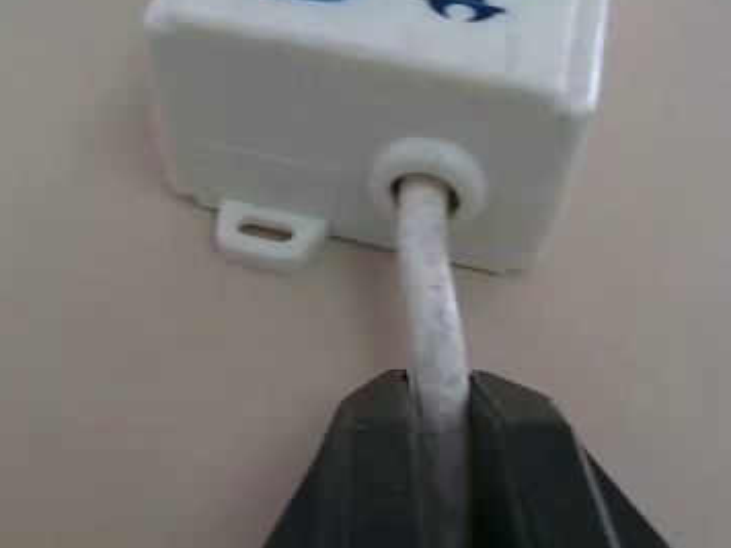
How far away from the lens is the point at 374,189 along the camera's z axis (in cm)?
11.1

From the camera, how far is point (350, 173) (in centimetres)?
11.2

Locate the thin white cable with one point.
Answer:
(434, 323)

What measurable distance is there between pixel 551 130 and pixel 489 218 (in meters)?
0.016

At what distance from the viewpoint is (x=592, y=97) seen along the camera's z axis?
0.099 metres

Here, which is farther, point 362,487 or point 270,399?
point 270,399

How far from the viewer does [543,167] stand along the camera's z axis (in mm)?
104

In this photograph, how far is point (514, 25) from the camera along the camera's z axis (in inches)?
4.09

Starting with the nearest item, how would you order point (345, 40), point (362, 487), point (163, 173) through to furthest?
point (362, 487) < point (345, 40) < point (163, 173)

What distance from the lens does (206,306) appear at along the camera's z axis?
116 millimetres

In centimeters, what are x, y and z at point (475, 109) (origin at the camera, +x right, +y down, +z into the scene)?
(1.3, -2.0, 10.1)

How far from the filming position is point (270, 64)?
0.341 feet

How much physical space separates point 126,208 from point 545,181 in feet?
0.208

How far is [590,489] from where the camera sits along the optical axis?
70mm

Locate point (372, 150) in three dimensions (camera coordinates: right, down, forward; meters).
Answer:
(0.001, -0.016, 0.109)

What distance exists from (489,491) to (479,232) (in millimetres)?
48
